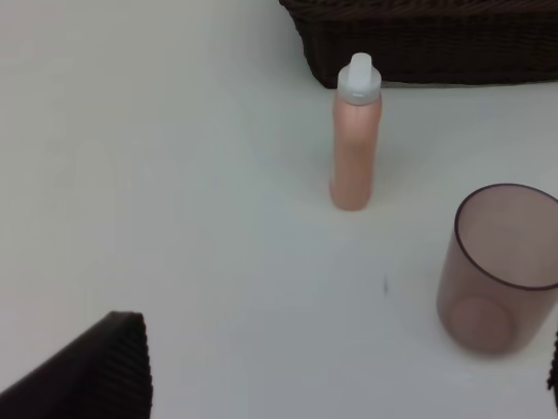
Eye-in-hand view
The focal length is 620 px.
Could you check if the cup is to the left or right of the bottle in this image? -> right
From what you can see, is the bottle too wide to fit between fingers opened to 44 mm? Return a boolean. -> false
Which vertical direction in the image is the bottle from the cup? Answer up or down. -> up
